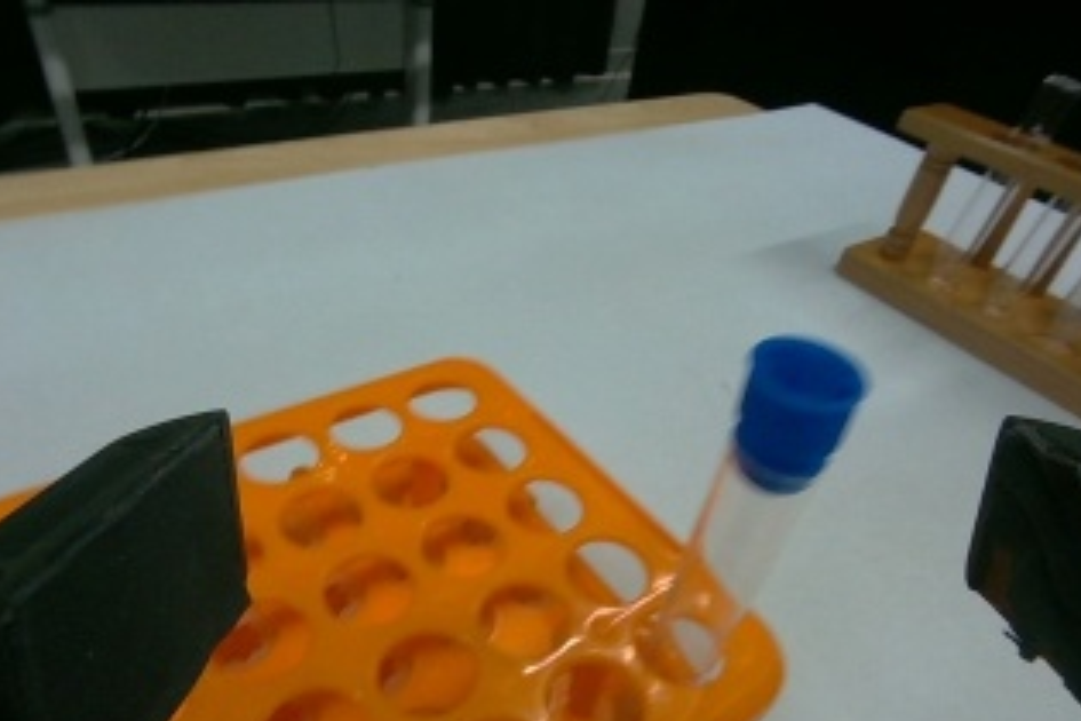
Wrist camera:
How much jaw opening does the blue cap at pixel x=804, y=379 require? Best guess: 0.6 in.
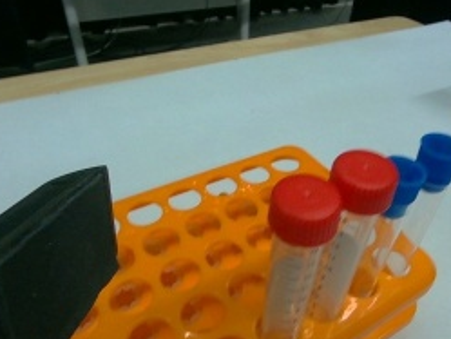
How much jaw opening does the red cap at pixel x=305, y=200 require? Best guess: 0.8 in.
